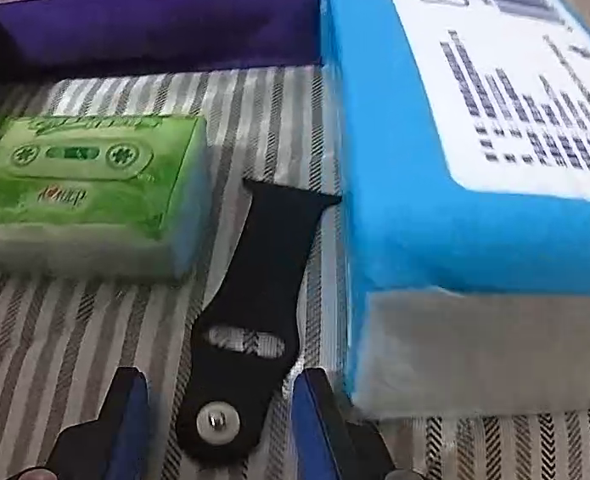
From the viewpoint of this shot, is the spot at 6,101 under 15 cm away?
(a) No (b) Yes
a
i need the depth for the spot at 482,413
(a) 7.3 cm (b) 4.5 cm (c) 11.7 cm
c
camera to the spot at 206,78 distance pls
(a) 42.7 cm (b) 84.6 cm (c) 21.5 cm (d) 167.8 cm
c
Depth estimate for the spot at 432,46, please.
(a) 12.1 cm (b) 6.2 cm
a
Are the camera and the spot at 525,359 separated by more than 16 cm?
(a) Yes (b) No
b
